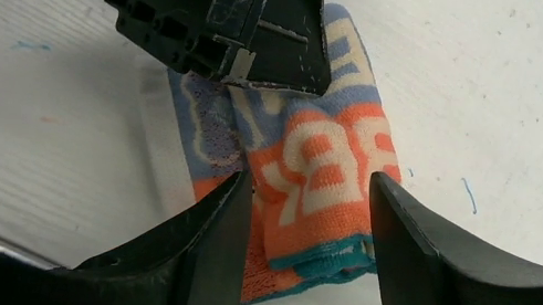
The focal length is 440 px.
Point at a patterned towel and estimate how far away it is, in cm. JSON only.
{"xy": [311, 150], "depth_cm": 18.6}
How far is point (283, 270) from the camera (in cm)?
19.0
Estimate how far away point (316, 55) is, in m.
0.195
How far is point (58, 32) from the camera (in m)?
0.212
